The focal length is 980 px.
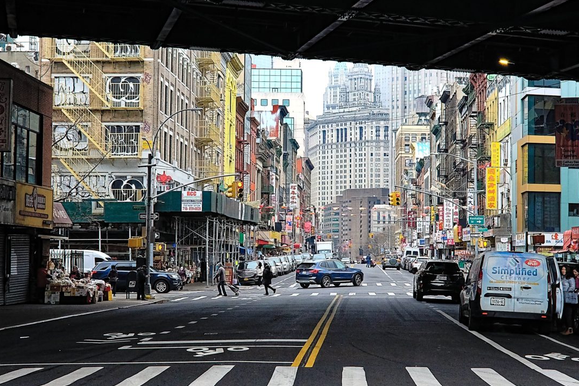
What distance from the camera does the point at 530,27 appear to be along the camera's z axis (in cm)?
2843

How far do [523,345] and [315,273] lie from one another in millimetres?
42702

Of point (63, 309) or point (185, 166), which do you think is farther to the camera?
point (185, 166)

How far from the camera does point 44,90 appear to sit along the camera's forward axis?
4077 cm

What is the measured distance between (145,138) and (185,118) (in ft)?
44.5

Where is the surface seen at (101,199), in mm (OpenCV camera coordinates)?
(-12052, 417, 63057)

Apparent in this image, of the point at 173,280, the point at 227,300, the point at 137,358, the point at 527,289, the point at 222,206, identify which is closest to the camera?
the point at 137,358

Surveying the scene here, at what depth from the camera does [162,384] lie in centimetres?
1369

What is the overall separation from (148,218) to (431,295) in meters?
13.5

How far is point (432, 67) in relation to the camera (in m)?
33.6

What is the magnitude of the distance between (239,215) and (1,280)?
139 ft

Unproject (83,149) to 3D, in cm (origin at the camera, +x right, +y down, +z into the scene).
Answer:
(-1358, -283, 6483)

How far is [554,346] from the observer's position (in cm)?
2118

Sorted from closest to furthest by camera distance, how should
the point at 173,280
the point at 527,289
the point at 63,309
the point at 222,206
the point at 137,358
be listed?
the point at 137,358 → the point at 527,289 → the point at 63,309 → the point at 173,280 → the point at 222,206

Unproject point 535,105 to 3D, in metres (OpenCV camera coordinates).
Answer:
(18.50, -6.60, 74.39)

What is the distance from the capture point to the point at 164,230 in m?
68.1

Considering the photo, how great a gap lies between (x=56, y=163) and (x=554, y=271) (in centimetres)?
4613

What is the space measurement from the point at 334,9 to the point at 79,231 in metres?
44.8

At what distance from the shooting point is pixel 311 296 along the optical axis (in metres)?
47.0

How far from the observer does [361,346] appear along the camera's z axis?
20.0 metres

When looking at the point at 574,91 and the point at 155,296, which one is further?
the point at 574,91

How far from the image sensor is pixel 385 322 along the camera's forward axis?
2779 centimetres

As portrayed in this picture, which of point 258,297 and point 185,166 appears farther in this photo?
point 185,166
